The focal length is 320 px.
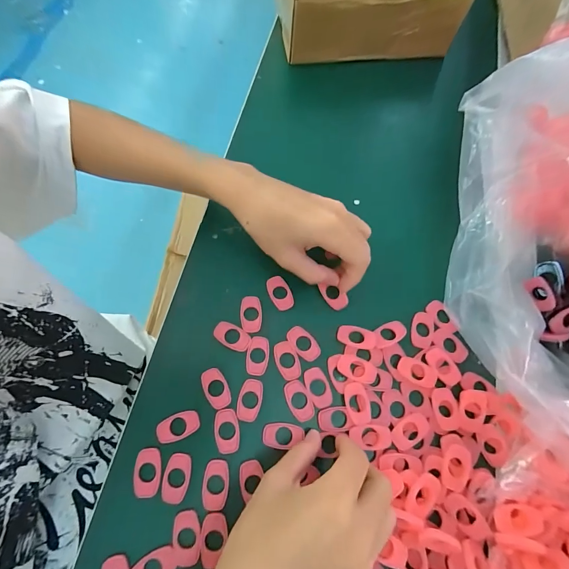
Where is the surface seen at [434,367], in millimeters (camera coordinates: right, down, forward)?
(127, 71, 273)

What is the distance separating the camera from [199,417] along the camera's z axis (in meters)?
0.252

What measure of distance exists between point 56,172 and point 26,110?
52 mm

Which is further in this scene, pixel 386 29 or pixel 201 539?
pixel 386 29

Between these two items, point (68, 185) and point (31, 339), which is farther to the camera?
point (68, 185)

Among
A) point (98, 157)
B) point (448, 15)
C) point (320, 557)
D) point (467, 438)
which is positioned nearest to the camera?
point (320, 557)

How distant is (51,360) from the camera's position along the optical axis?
11.81 inches

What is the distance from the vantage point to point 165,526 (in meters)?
0.227

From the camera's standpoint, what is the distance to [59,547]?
0.315 m

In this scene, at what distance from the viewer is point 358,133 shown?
518 millimetres

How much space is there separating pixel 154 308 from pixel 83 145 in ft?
1.384

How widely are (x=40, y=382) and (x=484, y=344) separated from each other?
40.7 centimetres

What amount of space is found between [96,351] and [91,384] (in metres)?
0.043

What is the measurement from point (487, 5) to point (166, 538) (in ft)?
2.590

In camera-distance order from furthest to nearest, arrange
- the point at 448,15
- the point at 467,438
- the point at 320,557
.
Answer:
the point at 448,15
the point at 467,438
the point at 320,557

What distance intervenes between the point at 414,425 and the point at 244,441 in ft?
0.447

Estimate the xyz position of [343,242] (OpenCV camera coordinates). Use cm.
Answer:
(4.3, -3.0, 23.8)

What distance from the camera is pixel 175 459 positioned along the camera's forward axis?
0.789 feet

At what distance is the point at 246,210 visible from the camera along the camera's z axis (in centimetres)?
24.6

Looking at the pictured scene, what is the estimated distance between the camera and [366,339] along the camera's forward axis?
27.8 cm

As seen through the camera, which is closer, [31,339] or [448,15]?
[31,339]

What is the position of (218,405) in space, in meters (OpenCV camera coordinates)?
(-0.053, 0.098, 0.256)

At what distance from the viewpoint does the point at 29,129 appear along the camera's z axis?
0.275 metres
